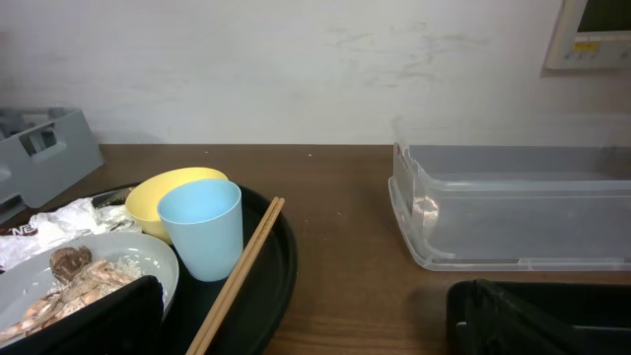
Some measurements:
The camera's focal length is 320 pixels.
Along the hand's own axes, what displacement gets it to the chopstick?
Move 3.5 inches left, 6.1 inches down and 4.2 inches forward.
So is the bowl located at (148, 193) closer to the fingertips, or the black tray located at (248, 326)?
The black tray sits closer.
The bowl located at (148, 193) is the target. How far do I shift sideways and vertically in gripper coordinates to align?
The sideways and vertical offset from the gripper's axis to the bowl located at (148, 193) is 8.4 inches left and 4.7 inches down.
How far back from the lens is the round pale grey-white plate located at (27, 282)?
The round pale grey-white plate sits about 12.6 inches away.
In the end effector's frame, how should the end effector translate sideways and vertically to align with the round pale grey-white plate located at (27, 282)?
The in-plane displacement from the gripper axis to the round pale grey-white plate located at (27, 282) amounts to 11.4 inches left and 6.3 inches down.
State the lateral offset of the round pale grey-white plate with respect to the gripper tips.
11.4 inches left, approximately.
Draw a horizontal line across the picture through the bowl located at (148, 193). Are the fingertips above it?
No.
